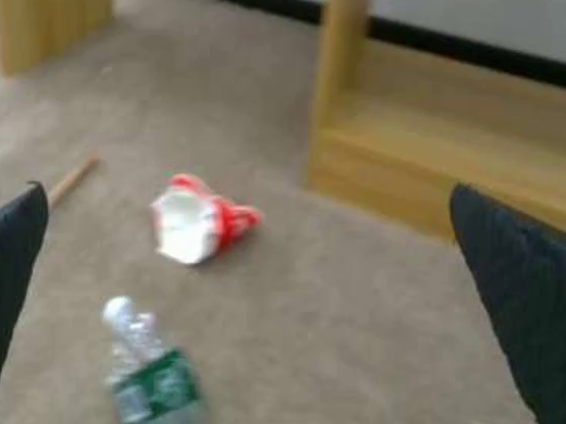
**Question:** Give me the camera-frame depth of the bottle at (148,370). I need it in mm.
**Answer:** 500

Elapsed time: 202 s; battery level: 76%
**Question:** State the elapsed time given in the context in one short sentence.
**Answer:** The elapsed time is 202 s.

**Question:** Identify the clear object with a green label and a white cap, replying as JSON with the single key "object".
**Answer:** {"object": "plastic bottle"}

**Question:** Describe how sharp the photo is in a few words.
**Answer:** Blurry and out of focus.

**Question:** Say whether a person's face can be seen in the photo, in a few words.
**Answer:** No, no face is visible.

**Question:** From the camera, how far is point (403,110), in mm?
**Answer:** 855

